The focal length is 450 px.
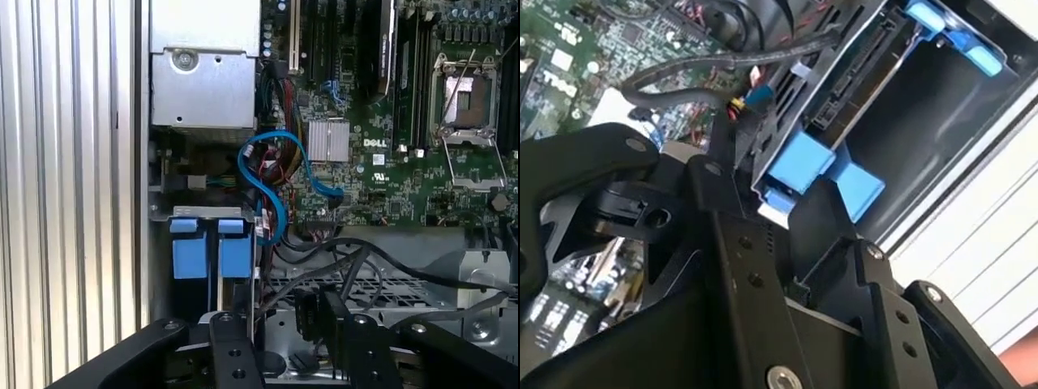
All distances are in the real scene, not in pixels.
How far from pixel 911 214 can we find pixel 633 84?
13.8cm

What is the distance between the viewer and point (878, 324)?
0.093 meters

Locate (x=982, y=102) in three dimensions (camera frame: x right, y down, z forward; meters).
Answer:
(0.095, -0.043, 0.212)

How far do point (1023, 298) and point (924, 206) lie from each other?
12.04 inches

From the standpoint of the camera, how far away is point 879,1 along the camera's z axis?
0.602ft

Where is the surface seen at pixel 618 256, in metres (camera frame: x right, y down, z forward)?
(-0.144, 0.056, 0.395)

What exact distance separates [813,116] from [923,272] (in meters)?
0.277

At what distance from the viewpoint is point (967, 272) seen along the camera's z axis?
0.430m

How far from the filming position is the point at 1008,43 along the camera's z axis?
188 mm

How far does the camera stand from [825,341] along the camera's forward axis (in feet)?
0.293

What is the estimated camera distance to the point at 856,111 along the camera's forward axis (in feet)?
0.673

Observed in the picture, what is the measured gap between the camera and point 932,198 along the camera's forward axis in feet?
0.685

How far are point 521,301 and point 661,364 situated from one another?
0.023m

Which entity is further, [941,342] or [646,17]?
[646,17]

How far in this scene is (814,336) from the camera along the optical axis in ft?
0.292

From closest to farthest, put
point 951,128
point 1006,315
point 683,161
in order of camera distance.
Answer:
point 683,161, point 951,128, point 1006,315

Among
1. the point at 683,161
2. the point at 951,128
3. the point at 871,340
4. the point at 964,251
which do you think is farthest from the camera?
the point at 964,251

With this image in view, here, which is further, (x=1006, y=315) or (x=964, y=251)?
(x=1006, y=315)

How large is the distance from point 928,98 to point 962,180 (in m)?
0.151

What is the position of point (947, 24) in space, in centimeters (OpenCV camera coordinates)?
(7.2, -7.3, 19.4)

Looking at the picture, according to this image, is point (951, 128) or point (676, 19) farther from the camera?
point (676, 19)

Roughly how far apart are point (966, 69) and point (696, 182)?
0.621 ft

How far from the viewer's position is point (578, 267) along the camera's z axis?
401 mm
